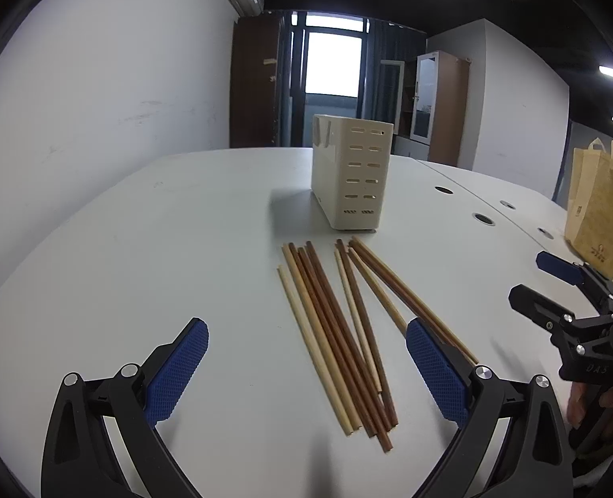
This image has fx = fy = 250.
Question: If I'm looking through this camera, how far away is the point at x=422, y=91? Answer in meters. Roughly is fine.
Answer: 2.0

Question: If I'm looking through this camera, how far away is the point at x=162, y=320? Answer in meters. Roughly is fine.
Answer: 0.2

Question: If I'm looking through this camera, how far away is the point at x=222, y=147? Answer in meters. Roughly is fine.
Answer: 2.0

Question: If I'm looking through this camera, how far away is the point at x=259, y=52? Answer in meters. Roughly is fine.
Answer: 1.7

